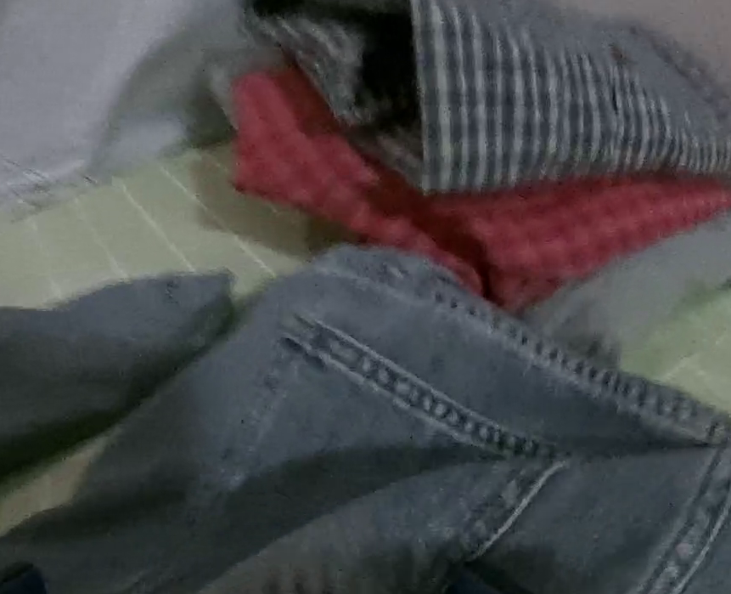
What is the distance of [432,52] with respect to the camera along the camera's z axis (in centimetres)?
22.3

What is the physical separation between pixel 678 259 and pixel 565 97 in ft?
0.364

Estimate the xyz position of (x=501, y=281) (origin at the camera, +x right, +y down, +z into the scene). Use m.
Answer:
(0.057, -0.008, 0.262)

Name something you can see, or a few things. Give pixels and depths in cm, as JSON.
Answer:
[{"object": "striped shirt", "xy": [537, 85], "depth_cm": 23.5}]

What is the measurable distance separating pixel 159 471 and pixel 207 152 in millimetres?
345

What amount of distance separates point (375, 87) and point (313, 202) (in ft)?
0.194

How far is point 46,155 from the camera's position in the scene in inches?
16.45

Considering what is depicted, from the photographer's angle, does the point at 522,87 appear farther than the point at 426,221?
No

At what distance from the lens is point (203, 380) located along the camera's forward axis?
8.72 inches

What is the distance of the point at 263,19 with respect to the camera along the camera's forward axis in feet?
1.106

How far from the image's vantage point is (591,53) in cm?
26.0

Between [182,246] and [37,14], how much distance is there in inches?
8.06

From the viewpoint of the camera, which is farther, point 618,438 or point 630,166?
point 630,166

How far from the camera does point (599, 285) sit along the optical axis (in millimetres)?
273

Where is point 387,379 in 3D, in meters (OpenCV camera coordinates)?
(0.008, 0.028, 0.218)

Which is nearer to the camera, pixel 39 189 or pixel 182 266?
pixel 182 266

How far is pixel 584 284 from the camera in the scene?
0.894 ft

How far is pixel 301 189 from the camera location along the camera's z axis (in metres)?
0.285
